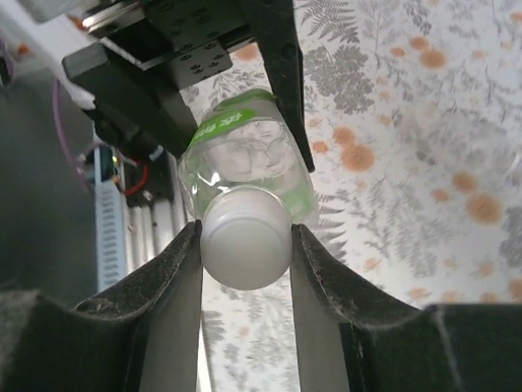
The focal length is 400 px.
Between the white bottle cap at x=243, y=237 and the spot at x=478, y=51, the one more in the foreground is the white bottle cap at x=243, y=237.
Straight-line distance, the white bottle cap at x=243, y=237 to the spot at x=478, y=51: 0.651 meters.
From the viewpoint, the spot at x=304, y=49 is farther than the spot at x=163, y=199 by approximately 0.095 meters.
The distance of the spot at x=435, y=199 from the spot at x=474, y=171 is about 0.070 meters.
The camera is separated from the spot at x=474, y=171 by 0.537 meters.
